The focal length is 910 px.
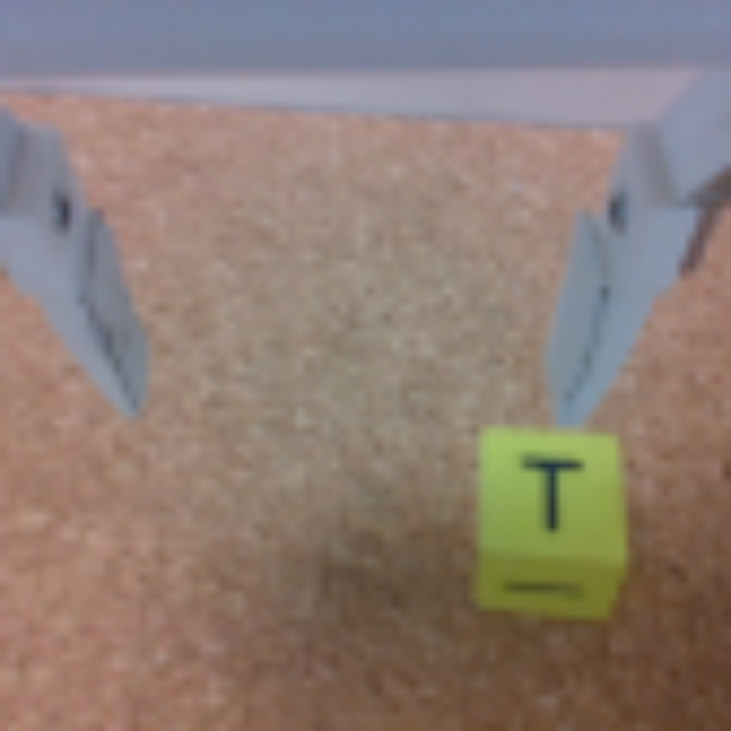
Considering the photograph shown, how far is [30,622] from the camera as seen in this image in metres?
0.24

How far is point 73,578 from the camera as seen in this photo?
0.24 metres

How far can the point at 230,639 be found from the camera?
0.766 feet

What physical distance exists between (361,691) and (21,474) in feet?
0.38

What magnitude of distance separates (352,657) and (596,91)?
0.22 m

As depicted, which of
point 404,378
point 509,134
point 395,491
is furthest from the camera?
point 509,134

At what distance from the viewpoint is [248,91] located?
1.179ft

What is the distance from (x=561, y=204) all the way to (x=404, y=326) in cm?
7.6

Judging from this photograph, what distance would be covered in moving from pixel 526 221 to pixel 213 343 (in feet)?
0.38

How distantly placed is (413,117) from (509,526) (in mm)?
194

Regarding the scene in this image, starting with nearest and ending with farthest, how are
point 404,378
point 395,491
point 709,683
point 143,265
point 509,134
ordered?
point 709,683 < point 395,491 < point 404,378 < point 143,265 < point 509,134

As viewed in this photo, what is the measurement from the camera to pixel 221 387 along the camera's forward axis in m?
0.28

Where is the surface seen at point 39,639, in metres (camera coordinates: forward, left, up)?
(0.236, 0.085, -0.070)

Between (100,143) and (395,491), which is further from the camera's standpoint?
(100,143)

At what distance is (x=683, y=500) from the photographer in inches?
9.89

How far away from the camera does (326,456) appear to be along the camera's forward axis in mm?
264

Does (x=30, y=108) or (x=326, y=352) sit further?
(x=30, y=108)

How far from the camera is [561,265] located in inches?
11.96

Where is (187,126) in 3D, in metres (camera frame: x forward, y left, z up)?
(0.354, 0.072, 0.093)

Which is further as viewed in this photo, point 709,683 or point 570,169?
point 570,169

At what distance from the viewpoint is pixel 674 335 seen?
28.5cm

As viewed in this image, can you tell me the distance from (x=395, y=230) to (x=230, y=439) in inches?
3.83

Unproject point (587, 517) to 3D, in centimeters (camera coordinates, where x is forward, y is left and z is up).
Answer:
(21.3, -4.9, -3.5)
